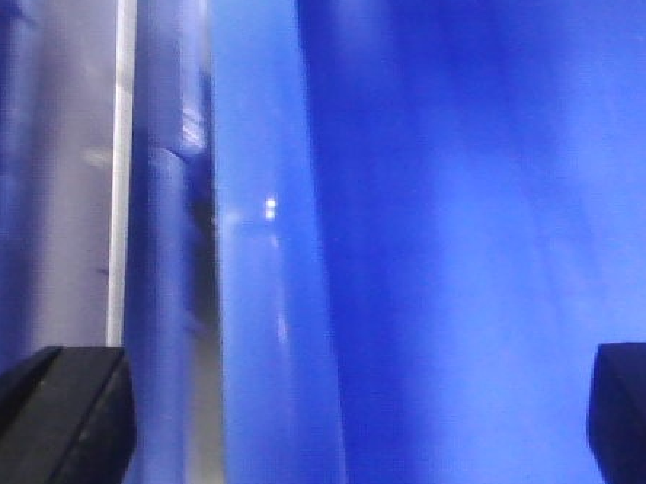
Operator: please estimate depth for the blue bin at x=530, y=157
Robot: Around 286 millimeters.
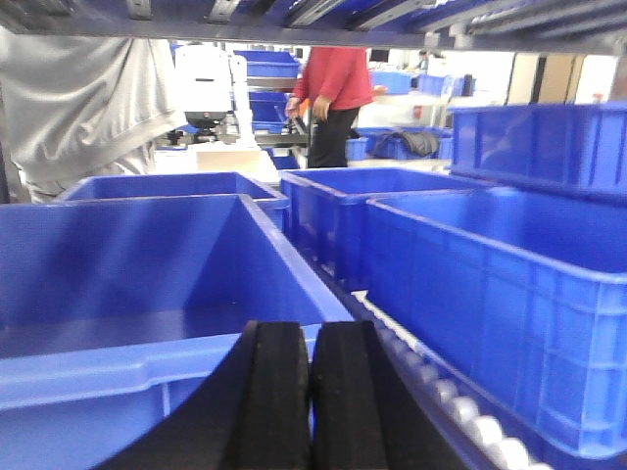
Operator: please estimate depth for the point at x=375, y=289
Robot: Around 781 millimeters.
